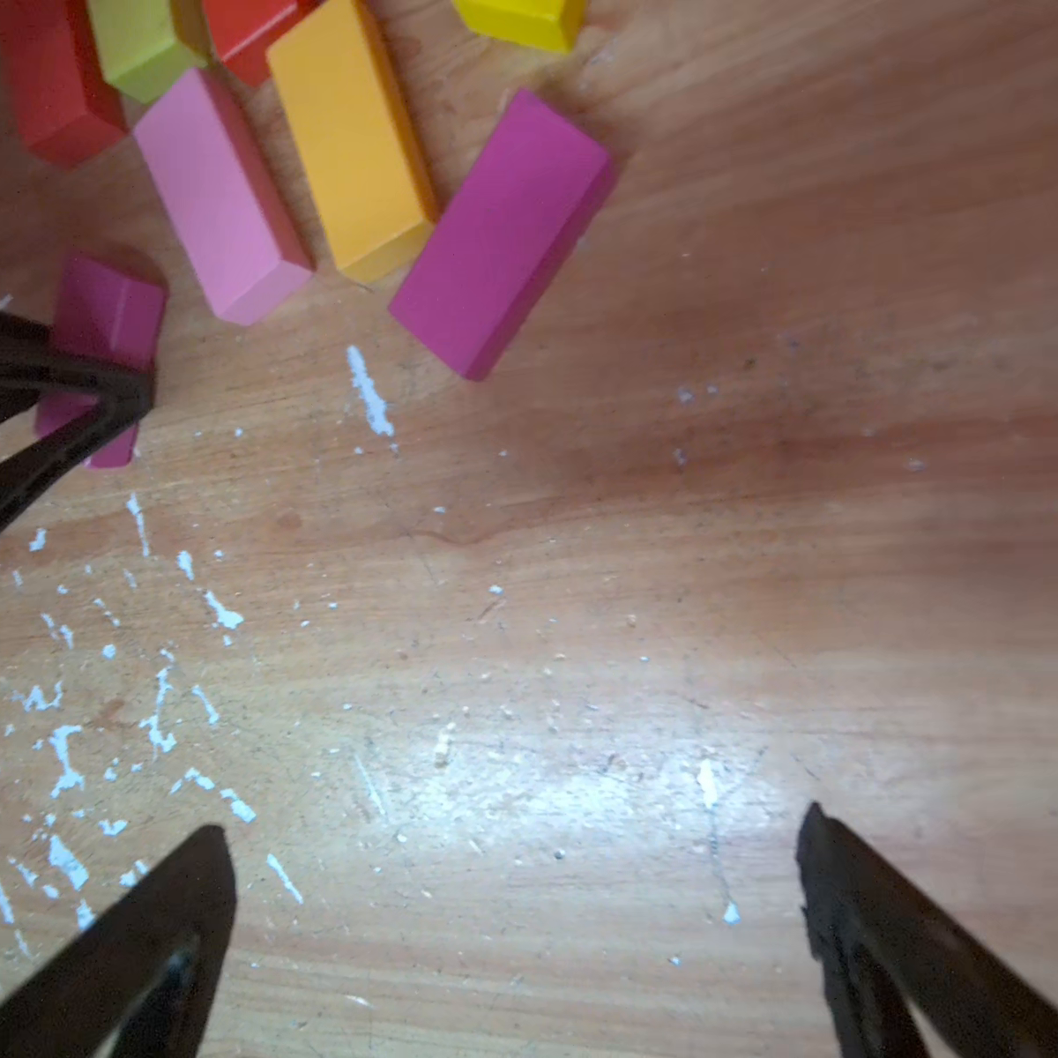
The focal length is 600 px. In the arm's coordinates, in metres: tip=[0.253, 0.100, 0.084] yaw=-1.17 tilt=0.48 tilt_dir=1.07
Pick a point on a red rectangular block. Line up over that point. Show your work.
Red rectangular block: at (68, 108)
Where the gripper would land: (604, 690)
Gap right in the picture ≈ -0.170 m
Gap up in the picture ≈ 0.162 m
Picture right, in the arm's axes = (cos(yaw), sin(yaw)) = (cos(-1.17), sin(-1.17)) = (0.390, -0.921)
Picture up, in the arm's axes = (-sin(yaw), cos(yaw)) = (0.921, 0.390)
Move = gap right × picture right + gap up × picture up = -0.170 × (0.390, -0.921) + 0.162 × (0.921, 0.390) = (0.083, 0.220) m
New position = tip + move = (0.253, 0.100) + (0.083, 0.220) = (0.336, 0.320) m
Length of the move = √(0.083² + 0.220²) = 0.235 m
Lined up before the move (within 0.02 m)? 0.235 ≥ 0.02, so no
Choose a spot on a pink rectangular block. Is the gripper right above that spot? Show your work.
Pink rectangular block: at (108, 310)
Where the gripper would land: (604, 690)
Gap right in the picture ≈ -0.159 m
Gap up in the picture ≈ 0.103 m
Picture right, in the arm's axes = (cos(yaw), sin(yaw)) = (cos(-1.17), sin(-1.17)) = (0.390, -0.921)
Picture up, in the arm's axes = (-sin(yaw), cos(yaw)) = (0.921, 0.390)
Move = gap right × picture right + gap up × picture up = -0.159 × (0.390, -0.921) + 0.103 × (0.921, 0.390) = (0.033, 0.187) m
New position = tip + move = (0.253, 0.100) + (0.033, 0.187) = (0.286, 0.287) m
Length of the move = √(0.033² + 0.187²) = 0.190 m
Lined up (within 0.02 m)? 0.190 ≥ 0.02, so no
